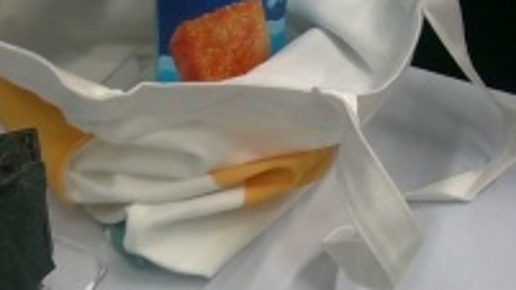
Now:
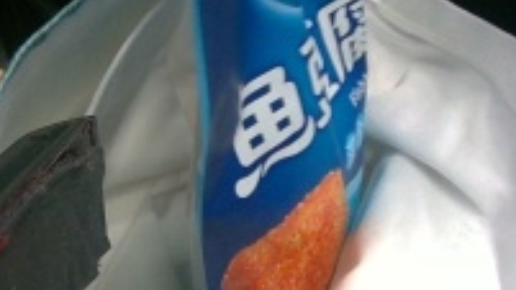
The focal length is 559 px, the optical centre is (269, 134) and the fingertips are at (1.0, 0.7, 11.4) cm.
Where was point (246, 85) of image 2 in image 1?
out of view
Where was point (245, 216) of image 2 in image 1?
out of view
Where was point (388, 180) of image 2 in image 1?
[305, 37]
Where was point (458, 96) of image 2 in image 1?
out of view
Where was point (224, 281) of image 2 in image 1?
[171, 42]
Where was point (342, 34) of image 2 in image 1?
out of view
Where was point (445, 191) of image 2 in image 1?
[348, 56]
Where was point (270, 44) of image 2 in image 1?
out of view
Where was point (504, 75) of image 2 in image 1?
out of view
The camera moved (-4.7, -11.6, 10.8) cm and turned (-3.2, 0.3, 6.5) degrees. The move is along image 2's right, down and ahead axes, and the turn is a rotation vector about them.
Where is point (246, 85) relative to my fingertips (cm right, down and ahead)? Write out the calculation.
Same point in image 1: out of view, so can't triangulate
Depth by eye: about 18.8 cm
Right of the camera = (x - centre x) * depth / focal length = (246 - 269) * 18.8 / 559 = -0.8 cm
Down from the camera = (y - centre y) * depth / focal length = (85 - 134) * 18.8 / 559 = -1.6 cm
From the fingertips = (right, down, depth) - fingertips = (-0.8, -1.6, 18.8) - (1.0, 0.7, 11.4) = (-1.8, -2.3, 7.4) cm
Is that point where the fingertips would close? no
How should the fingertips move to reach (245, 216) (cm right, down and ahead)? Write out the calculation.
Same point in image 1: out of view, so can't triangulate
Depth by eye: about 19.3 cm
Right of the camera = (x - centre x) * depth / focal length = (245 - 269) * 19.3 / 559 = -0.8 cm
Down from the camera = (y - centre y) * depth / focal length = (216 - 134) * 19.3 / 559 = 2.8 cm
From the fingertips = (right, down, depth) - fingertips = (-0.8, 2.8, 19.3) - (1.0, 0.7, 11.4) = (-1.8, 2.1, 7.9) cm
Is that point where the fingertips would close? no
